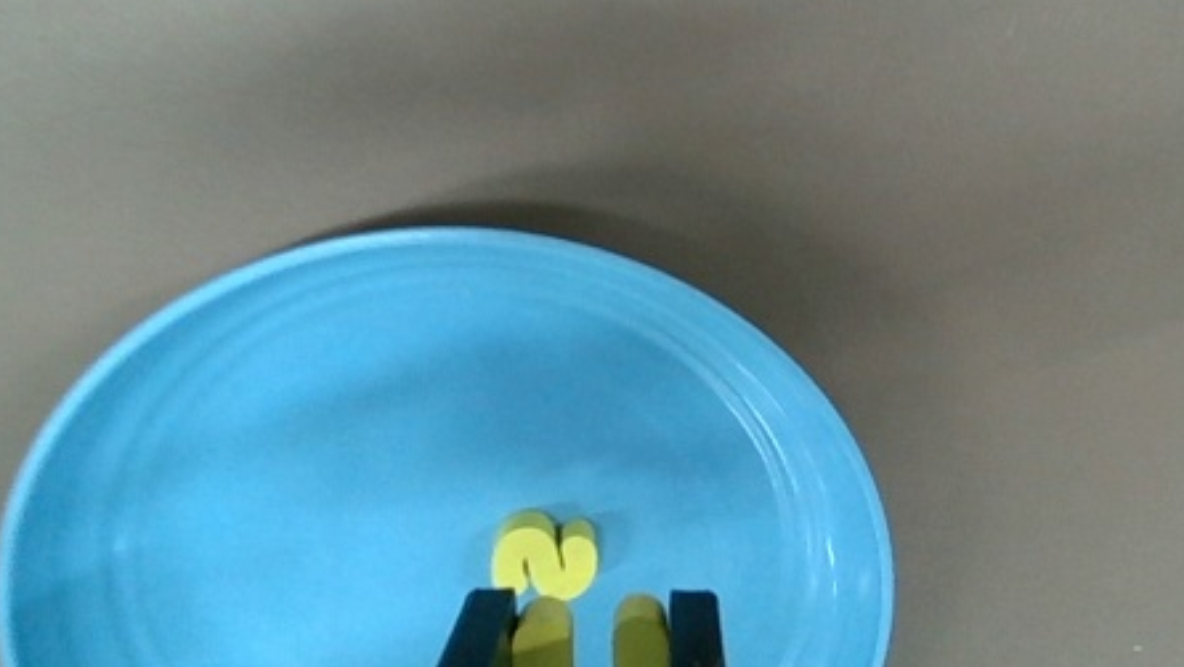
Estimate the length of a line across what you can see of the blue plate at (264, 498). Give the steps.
Real span ≈ 18.1 cm
Edges: (6, 521), (870, 476)
Apparent span = √((870 - 6)² + (521 - 476)²) = 865 px
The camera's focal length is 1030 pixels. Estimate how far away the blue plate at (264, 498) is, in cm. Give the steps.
Distance = focal length · real span / apparent span = 1030 · 18.1 / 865 = 21.6 cm
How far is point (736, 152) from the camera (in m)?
0.224
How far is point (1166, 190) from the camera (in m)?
0.237
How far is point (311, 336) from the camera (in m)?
0.222
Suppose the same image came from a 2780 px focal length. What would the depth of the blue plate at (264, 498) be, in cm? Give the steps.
Distance = focal length · real span / apparent span = 2780 · 18.1 / 865 = 58.2 cm
